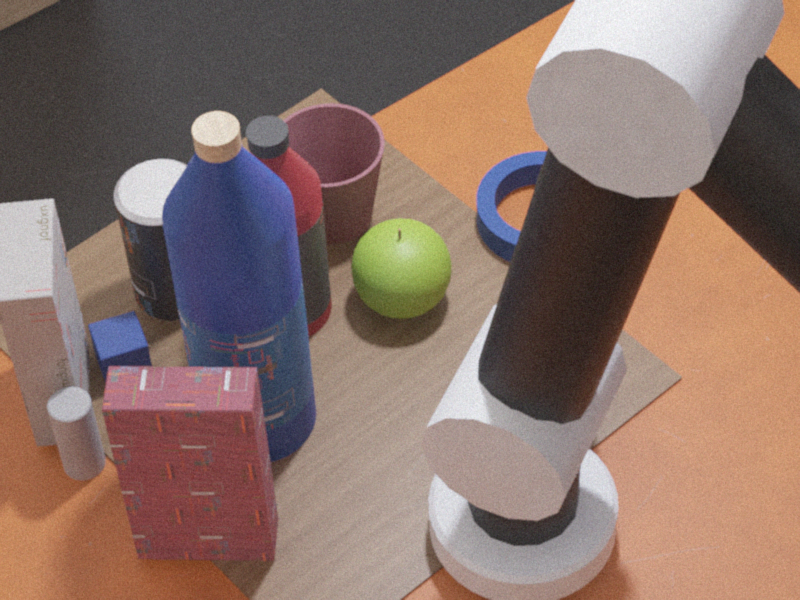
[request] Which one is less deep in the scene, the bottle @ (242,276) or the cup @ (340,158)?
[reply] The bottle
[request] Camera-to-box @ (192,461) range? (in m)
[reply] Approximately 1.39 m
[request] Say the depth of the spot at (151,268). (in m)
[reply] Approximately 1.57 m
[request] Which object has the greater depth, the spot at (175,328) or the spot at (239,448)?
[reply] The spot at (175,328)
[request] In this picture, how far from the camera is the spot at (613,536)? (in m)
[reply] Approximately 1.46 m
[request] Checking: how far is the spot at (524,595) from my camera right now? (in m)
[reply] Approximately 1.44 m
